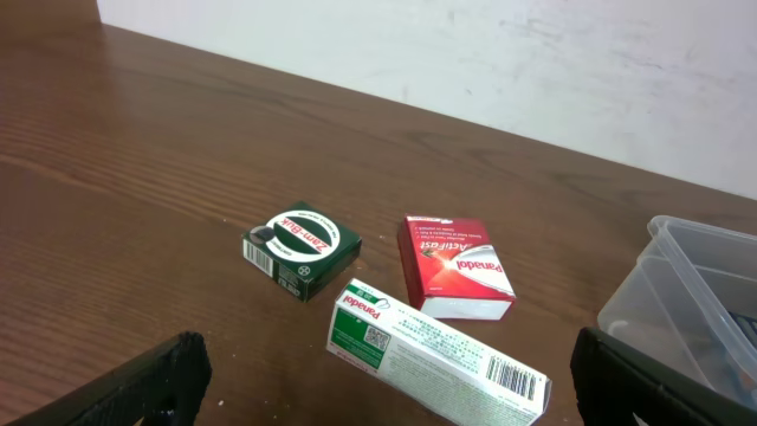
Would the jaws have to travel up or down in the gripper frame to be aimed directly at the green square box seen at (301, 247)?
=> down
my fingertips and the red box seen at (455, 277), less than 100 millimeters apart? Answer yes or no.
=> no
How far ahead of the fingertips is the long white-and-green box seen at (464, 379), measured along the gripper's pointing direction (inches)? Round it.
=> 3
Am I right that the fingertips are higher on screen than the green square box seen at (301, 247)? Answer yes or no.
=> no
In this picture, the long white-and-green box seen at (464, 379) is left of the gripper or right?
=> right
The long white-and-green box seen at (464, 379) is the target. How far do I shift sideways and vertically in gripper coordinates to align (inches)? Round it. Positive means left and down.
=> (-2, 4)
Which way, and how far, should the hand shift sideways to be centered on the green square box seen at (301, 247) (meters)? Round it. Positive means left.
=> 0.06
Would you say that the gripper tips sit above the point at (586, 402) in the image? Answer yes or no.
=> yes
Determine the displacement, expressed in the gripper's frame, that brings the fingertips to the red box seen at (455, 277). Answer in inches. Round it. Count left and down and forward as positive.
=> (-2, 4, 6)
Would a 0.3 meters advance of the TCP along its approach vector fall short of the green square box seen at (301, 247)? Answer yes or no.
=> no
